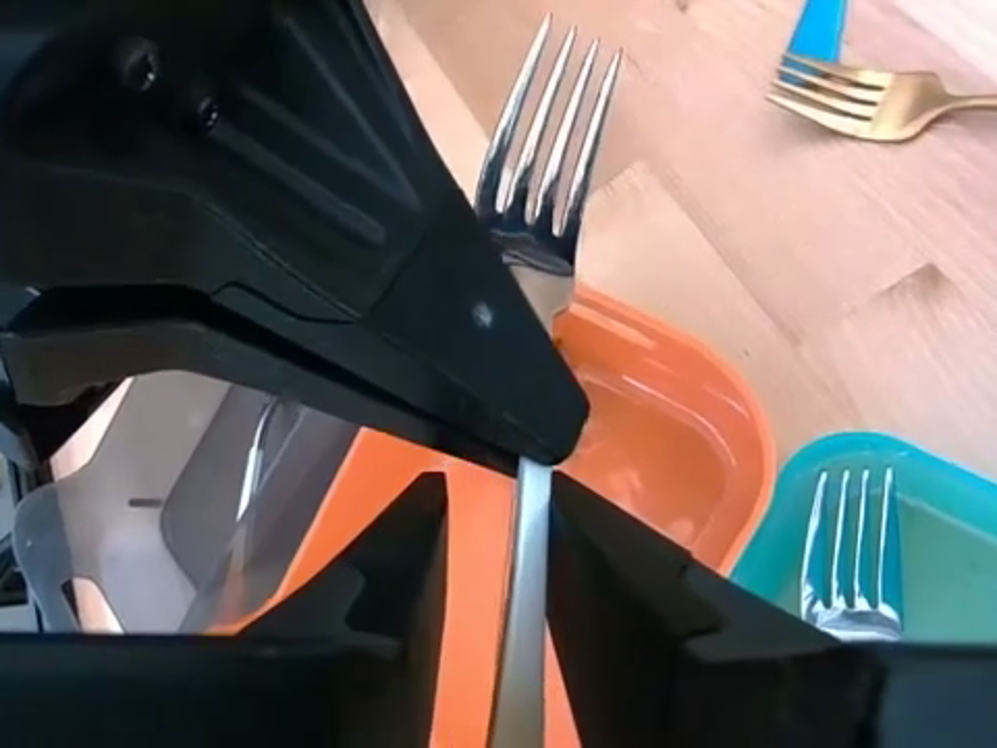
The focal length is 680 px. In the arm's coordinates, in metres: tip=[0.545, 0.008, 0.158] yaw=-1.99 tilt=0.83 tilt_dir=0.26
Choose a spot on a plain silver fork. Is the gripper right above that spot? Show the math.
Plain silver fork: pixel (536, 235)
Going straight down, the gripper lands at: (709, 530)
Error right in the image ≈ 0.012 m (as if seen from straight overhead; perspective puts the point's pixel left of the landing spot)
Error up in the image ≈ 0.042 m
Image right, in the arm's axes = (cos(yaw), sin(yaw)) = (cos(-1.99), sin(-1.99)) = (-0.407, -0.913)
Image up, in the arm's axes = (-sin(yaw), cos(yaw)) = (0.913, -0.407)
Move = error right × image right + error up × image up = 0.012 × (-0.407, -0.913) + 0.042 × (0.913, -0.407) = (0.033, -0.028) m
Goal = tip + move = (0.545, 0.008) + (0.033, -0.028) = (0.578, -0.020) m
Distance to move = √(0.033² + (-0.028)²) = 0.043 m
Lined up (within 0.02 m)? 0.043 ≥ 0.02, so no
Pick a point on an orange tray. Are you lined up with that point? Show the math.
Orange tray: pixel (676, 458)
Going straight down, the gripper lands at: (709, 530)
Error right in the image ≈ -0.010 m
Error up in the image ≈ 0.026 m
Image right, in the arm's axes = (cos(yaw), sin(yaw)) = (cos(-1.99), sin(-1.99)) = (-0.407, -0.913)
Image up, in the arm's axes = (-sin(yaw), cos(yaw)) = (0.913, -0.407)
Move = error right × image right + error up × image up = -0.010 × (-0.407, -0.913) + 0.026 × (0.913, -0.407) = (0.028, -0.001) m
Goal = tip + move = (0.545, 0.008) + (0.028, -0.001) = (0.573, 0.007) m
Distance to move = √(0.028² + (-0.001)²) = 0.028 m
Lined up (within 0.02 m)? 0.028 ≥ 0.02, so no
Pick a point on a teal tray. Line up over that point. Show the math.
Teal tray: pixel (989, 543)
Going straight down, the gripper lands at: (709, 530)
Error right in the image ≈ 0.075 m
Error up in the image ≈ -0.006 m
Image right, in the arm's axes = (cos(yaw), sin(yaw)) = (cos(-1.99), sin(-1.99)) = (-0.407, -0.913)
Image up, in the arm's axes = (-sin(yaw), cos(yaw)) = (0.913, -0.407)
Move = error right × image right + error up × image up = 0.075 × (-0.407, -0.913) + (-0.006) × (0.913, -0.407) = (-0.036, -0.066) m
Goal = tip + move = (0.545, 0.008) + (-0.036, -0.066) = (0.509, -0.058) m
Distance to move = √((-0.036)² + (-0.066)²) = 0.075 m
Lined up before the move (within 0.02 m)? 0.075 ≥ 0.02, so no
